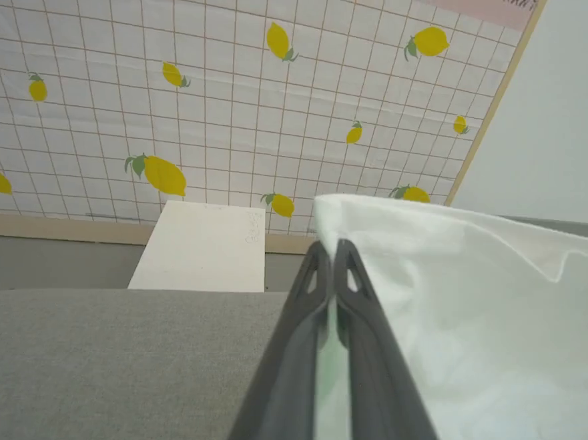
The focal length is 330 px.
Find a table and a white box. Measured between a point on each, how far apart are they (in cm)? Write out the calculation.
Table: pixel (65, 373), depth ≈ 20.8 cm
White box: pixel (201, 247), depth ≈ 65.3 cm
Difference in the image plane ≈ 9.3 cm
Depth difference = 65.3 - 20.8 = 44.5 cm
Distance = √(difference in the image plane² + depth difference²) = √(9.3² + 44.5²) = 45.5 cm
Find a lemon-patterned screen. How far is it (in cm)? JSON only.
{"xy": [197, 100], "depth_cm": 62.8}
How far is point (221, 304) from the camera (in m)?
0.283
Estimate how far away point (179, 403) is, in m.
0.206
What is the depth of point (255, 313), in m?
0.279
